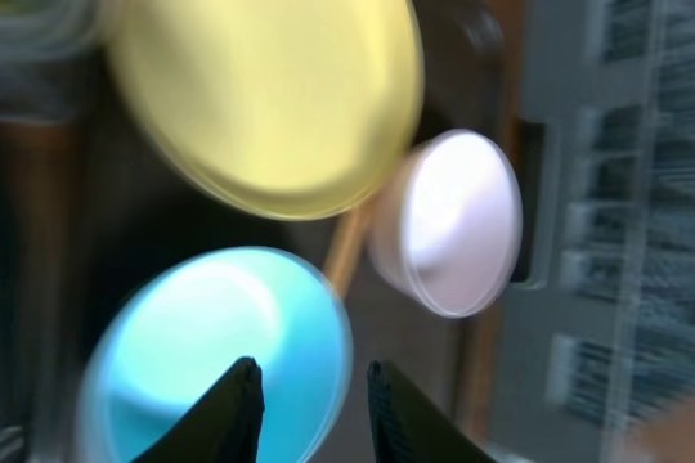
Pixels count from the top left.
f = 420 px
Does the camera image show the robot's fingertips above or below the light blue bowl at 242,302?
below
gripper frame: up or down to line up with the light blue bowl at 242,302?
down
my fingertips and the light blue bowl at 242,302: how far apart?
14.1 cm
